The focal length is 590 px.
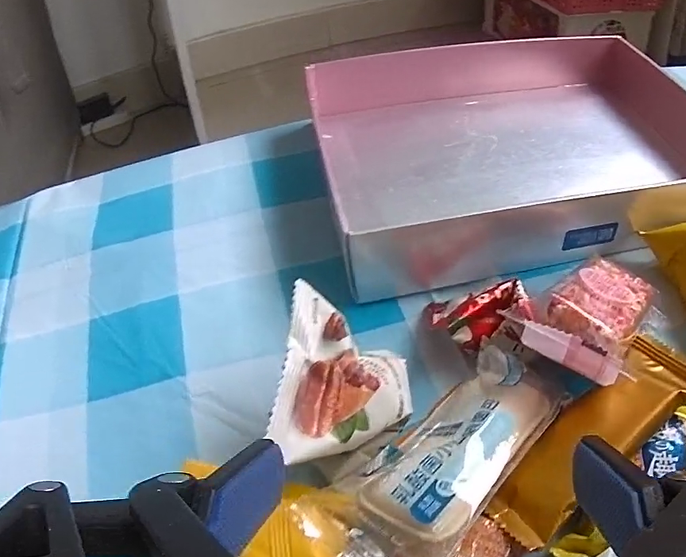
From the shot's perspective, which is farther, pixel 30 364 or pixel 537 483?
pixel 30 364

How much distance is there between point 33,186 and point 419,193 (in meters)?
0.622

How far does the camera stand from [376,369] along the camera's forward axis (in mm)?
222

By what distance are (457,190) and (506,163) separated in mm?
43

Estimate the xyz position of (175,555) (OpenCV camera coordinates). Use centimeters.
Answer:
(-2.5, 3.8, 7.4)

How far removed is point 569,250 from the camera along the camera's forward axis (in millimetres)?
292

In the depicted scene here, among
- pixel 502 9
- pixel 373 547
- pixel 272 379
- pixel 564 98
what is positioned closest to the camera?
pixel 373 547

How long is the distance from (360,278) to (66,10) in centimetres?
104.9

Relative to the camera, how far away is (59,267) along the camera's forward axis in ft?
1.129

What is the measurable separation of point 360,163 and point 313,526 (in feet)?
0.843

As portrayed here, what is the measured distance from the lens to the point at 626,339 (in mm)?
216

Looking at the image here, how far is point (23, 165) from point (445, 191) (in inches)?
24.38

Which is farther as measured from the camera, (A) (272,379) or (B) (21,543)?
(A) (272,379)

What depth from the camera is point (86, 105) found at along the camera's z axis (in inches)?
43.83

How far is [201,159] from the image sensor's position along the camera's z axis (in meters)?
0.412

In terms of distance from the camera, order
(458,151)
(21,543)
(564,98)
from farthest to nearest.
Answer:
(564,98), (458,151), (21,543)

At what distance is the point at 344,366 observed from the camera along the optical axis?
21.1 cm

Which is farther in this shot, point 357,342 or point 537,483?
point 357,342

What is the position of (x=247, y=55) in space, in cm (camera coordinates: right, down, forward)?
(-22.3, -49.4, 124.7)

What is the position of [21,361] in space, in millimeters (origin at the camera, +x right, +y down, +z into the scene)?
(-181, 43, 295)

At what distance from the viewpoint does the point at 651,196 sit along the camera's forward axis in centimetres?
27.4

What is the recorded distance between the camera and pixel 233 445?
250 millimetres

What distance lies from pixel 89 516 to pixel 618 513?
0.323 ft
